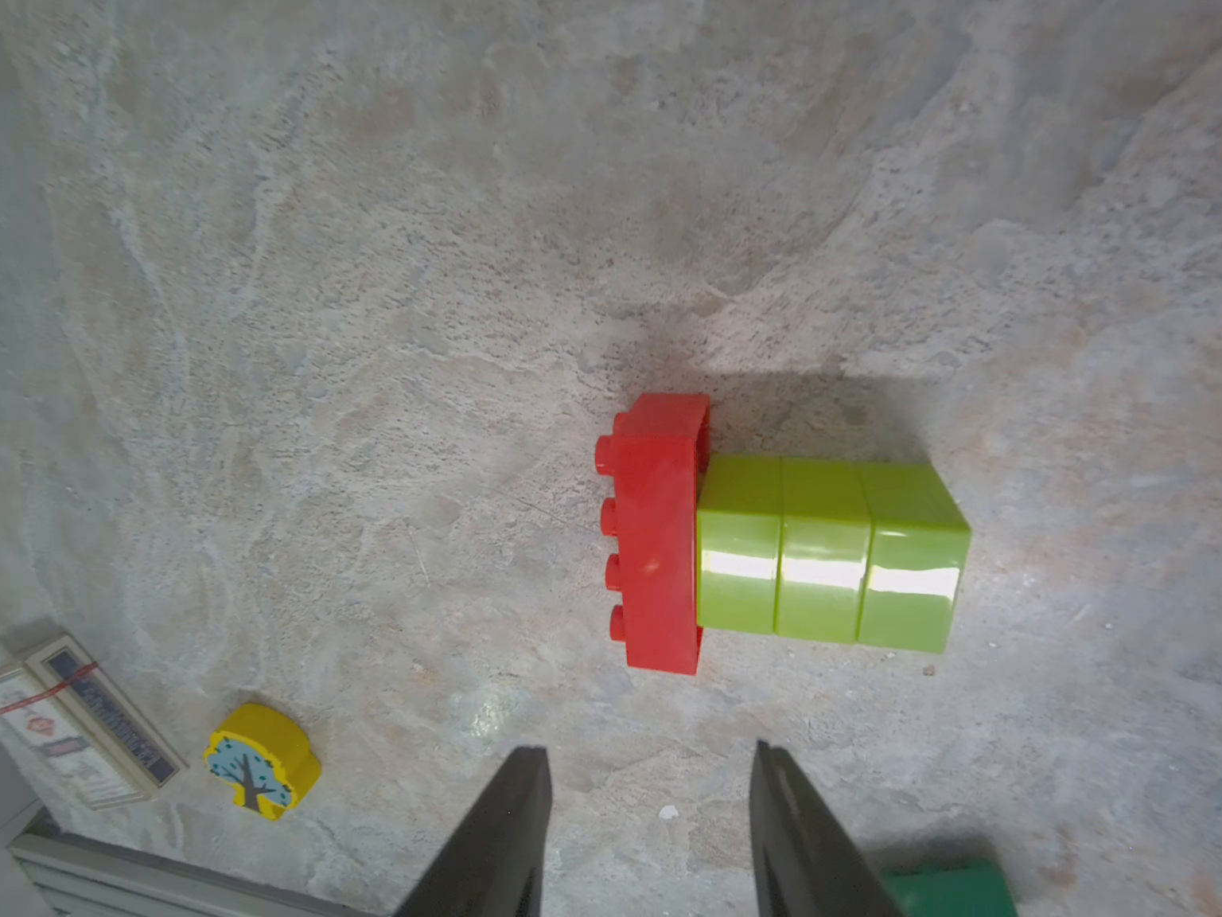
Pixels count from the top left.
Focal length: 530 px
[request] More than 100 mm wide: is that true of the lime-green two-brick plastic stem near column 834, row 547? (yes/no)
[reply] no
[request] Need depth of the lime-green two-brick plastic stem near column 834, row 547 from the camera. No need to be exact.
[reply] 0.11 m
